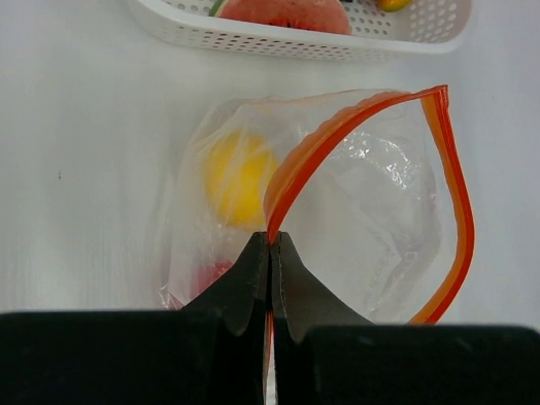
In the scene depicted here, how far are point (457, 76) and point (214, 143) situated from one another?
1.059ft

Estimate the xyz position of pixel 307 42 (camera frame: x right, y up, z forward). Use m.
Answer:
(0.030, 0.127, 0.315)

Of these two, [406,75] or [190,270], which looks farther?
[406,75]

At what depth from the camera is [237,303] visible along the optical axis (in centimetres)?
8.4

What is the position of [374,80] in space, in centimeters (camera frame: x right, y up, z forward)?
(11.4, 13.3, 43.5)

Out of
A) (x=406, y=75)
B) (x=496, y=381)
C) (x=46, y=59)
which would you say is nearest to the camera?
(x=496, y=381)

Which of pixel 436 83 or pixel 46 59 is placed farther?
pixel 436 83

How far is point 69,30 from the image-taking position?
1.055ft

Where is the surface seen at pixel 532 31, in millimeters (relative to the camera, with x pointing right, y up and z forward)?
(364, 237, 548)

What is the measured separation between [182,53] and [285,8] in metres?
0.10

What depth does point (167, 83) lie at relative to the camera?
34.9 centimetres

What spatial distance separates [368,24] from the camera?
43.5 cm

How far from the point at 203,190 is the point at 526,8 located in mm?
524

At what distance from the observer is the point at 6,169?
0.975ft

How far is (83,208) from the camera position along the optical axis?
0.32 meters

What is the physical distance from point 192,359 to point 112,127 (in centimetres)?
32.8

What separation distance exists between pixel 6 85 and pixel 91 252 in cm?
14.4

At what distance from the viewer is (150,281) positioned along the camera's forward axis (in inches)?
13.02

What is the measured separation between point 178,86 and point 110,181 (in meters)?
0.10

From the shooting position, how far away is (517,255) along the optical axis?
498 millimetres

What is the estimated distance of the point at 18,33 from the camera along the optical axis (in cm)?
30.7

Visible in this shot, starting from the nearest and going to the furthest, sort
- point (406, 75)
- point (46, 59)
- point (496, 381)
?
point (496, 381) → point (46, 59) → point (406, 75)
